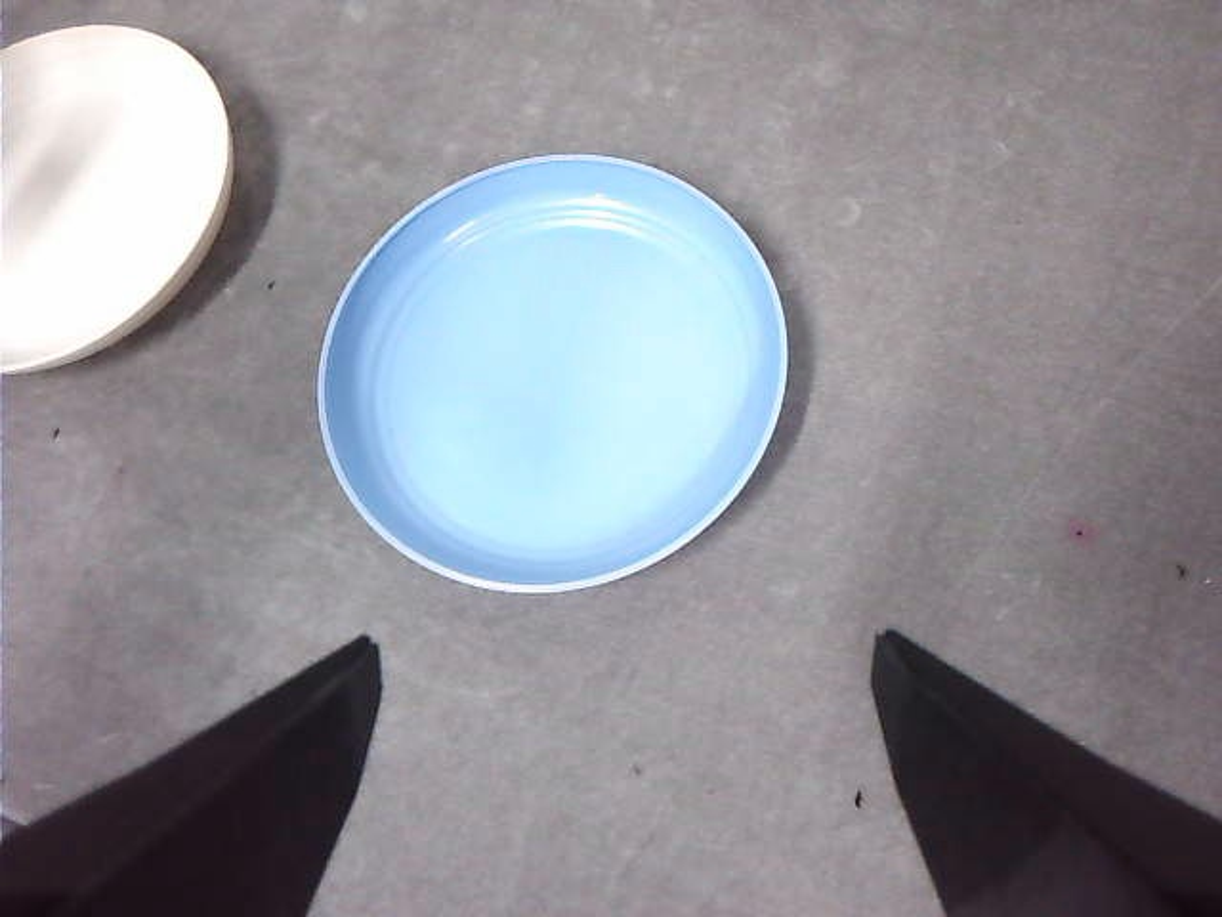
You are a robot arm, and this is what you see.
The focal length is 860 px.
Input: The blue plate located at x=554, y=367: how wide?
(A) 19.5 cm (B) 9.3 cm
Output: (A) 19.5 cm
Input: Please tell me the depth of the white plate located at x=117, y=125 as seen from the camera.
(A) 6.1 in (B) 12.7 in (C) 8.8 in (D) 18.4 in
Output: (D) 18.4 in
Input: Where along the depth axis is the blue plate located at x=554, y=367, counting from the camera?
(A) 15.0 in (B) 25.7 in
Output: (A) 15.0 in
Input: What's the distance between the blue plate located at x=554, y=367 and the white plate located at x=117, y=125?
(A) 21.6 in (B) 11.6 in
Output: (B) 11.6 in
